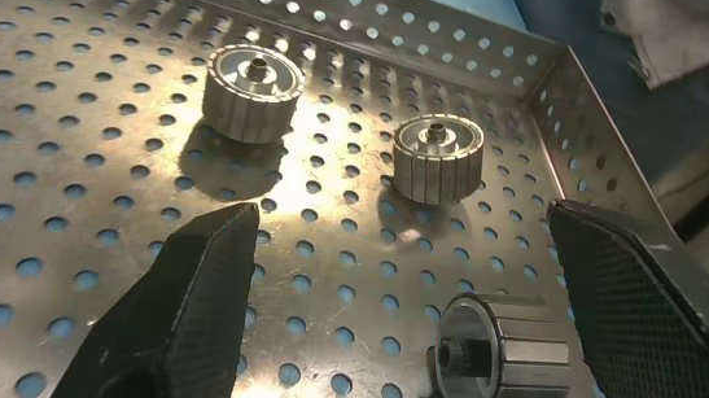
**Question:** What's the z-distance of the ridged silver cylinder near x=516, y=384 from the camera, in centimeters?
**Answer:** I'd estimate 12.9 centimeters.

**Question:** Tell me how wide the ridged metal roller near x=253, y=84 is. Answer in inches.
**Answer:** roughly 1.3 inches

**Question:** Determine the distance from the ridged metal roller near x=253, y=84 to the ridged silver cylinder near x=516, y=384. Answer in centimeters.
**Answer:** 12.9 centimeters

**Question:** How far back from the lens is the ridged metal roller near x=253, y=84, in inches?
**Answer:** Its depth is about 7.3 inches.

